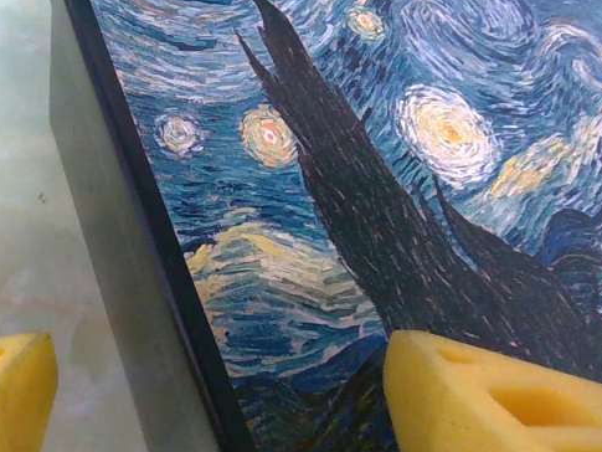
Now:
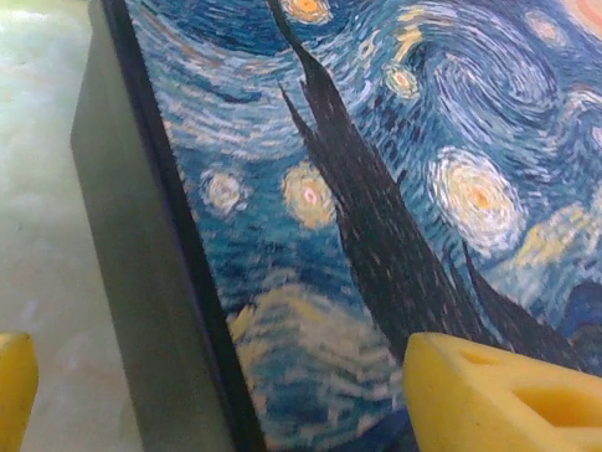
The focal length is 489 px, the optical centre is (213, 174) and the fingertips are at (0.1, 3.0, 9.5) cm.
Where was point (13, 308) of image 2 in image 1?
out of view
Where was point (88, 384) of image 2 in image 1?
[38, 314]
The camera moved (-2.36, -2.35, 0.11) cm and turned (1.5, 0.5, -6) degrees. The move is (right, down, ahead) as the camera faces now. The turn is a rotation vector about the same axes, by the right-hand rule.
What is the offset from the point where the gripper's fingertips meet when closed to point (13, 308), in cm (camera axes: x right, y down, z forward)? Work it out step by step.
In image 1: out of view, so can't triangulate
Depth ≈ 15.8 cm
Right of the camera = (x - centre x) * depth / focal length = (13 - 213) * 15.8 / 489 = -6.5 cm
Down from the camera = (y - centre y) * depth / focal length = (308 - 174) * 15.8 / 489 = 4.3 cm
Offset = (right, down, depth) - fingertips = (-6.5, 4.3, 15.8) - (0.1, 3.0, 9.5) = (-6.6, 1.3, 6.3) cm
Between the fingers? no
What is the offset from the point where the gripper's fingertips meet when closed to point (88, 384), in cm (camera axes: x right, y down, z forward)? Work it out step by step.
In image 1: (38, 314)
Lens distortion: small
Without the rotation = (38, 314) rotated by (-1.5, -0.5, 6) degrees = (17, 309)
Parallax in y = 309 - 384 = -75 px
Pixels from centre = 309 - 174 = 135 px
Depth = (focal length * move down - pixels from centre * move ahead) / parallax = (489 * (-2.35) - 135 * 0.11) / (-75) = (-1149.15 - 14.85) / (-75) = -1164 / (-75) = 15.5 cm
Right of the camera = (x - centre x) * depth / focal length = (88 - 213) * 15.5 / 489 = -4.0 cm
Down from the camera = (y - centre y) * depth / focal length = (384 - 174) * 15.5 / 489 = 6.7 cm
Offset = (right, down, depth) - fingertips = (-4.0, 6.7, 15.5) - (0.1, 3.0, 9.5) = (-4.1, 3.7, 6.0) cm
Between the fingers? no
